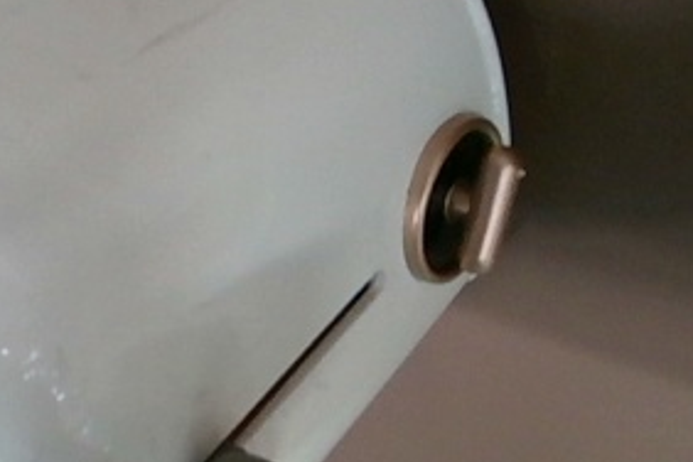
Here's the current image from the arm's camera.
> Splitting the image down the middle, would the left piece hold less or more of the round bronze knob than the right piece?
1. more 2. less
2
> Suppose the photo fades out column by column, beginning on the left. Is the round bronze knob gone before the middle of the picture?
1. no 2. yes
1
